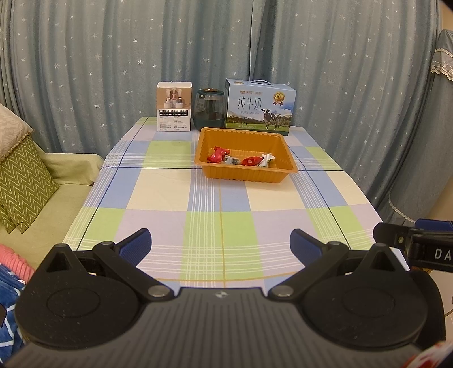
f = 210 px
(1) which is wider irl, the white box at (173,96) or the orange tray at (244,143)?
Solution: orange tray
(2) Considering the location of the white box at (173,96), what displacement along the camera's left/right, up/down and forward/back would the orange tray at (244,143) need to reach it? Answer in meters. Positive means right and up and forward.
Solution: -0.257, +0.192, +0.038
